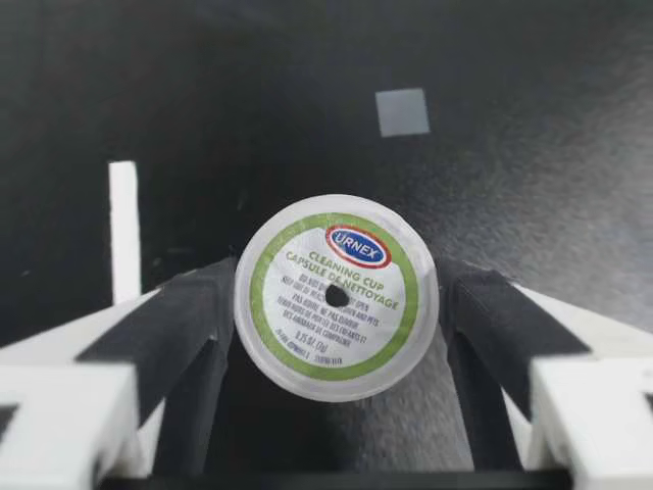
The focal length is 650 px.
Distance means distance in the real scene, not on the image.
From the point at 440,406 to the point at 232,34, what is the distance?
0.156m

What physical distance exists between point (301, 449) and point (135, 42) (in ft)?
0.526

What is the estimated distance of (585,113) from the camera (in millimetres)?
246

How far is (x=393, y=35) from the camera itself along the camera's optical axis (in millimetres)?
250

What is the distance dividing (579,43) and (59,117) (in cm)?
19.9

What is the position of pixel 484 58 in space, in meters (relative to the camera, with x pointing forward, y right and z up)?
(0.249, 0.053, 0.070)

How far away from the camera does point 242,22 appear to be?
0.814 feet

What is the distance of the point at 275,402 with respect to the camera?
21.7 cm

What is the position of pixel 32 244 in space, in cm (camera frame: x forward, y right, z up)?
(22.9, -11.1, -0.1)

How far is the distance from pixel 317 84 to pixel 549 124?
88mm

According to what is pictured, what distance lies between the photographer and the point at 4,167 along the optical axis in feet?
0.779

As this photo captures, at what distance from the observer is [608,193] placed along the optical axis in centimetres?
23.9

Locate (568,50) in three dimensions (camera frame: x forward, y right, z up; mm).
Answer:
(252, 86, 74)

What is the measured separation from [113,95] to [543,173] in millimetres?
161

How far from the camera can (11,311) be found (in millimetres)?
226

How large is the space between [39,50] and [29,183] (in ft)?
0.173

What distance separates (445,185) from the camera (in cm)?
23.8

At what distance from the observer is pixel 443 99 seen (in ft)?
0.803
